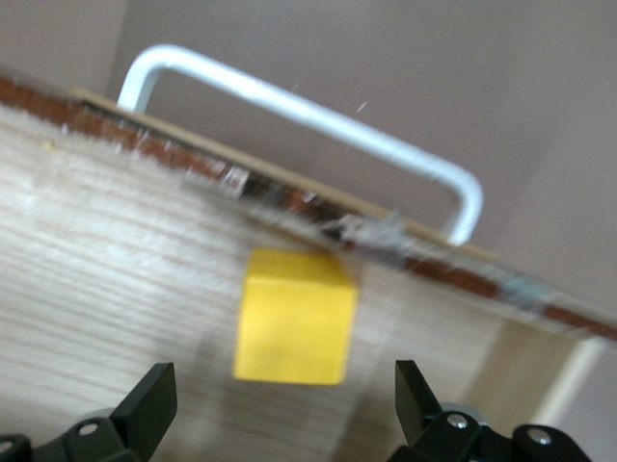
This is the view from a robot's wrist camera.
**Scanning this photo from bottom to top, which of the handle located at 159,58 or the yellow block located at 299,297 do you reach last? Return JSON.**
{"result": "the handle"}

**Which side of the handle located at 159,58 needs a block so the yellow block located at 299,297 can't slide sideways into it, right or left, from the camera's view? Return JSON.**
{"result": "right"}

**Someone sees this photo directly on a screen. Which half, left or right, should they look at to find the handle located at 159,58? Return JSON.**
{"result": "left"}

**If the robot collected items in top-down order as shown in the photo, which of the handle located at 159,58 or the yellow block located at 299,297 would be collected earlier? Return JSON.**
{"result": "the handle"}

